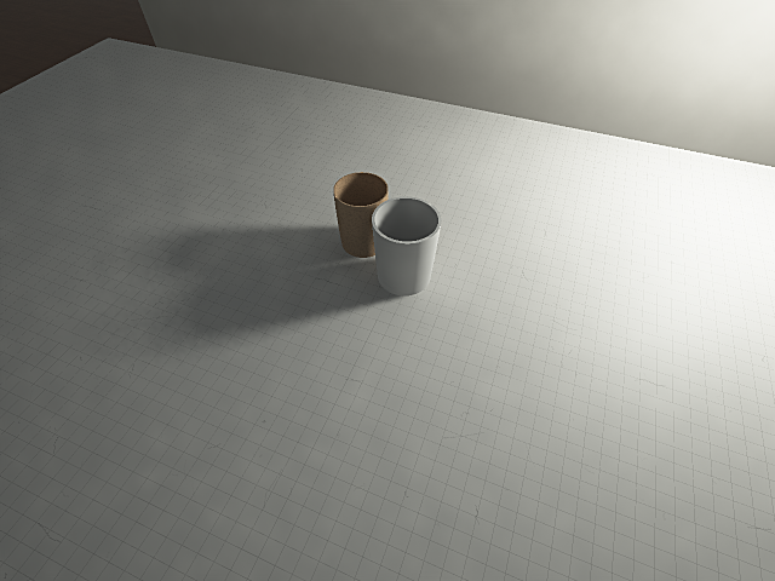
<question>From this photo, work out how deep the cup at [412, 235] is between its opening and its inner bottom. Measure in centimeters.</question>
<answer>About 8.7 centimetres</answer>
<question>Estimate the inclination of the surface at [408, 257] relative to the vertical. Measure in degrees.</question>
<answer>About 3°</answer>
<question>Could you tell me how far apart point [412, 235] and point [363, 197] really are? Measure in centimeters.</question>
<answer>About 8.4 centimetres</answer>
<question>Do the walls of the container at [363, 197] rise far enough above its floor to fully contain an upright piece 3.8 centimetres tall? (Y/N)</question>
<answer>Y</answer>
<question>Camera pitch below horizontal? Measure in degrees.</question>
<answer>About 51°</answer>
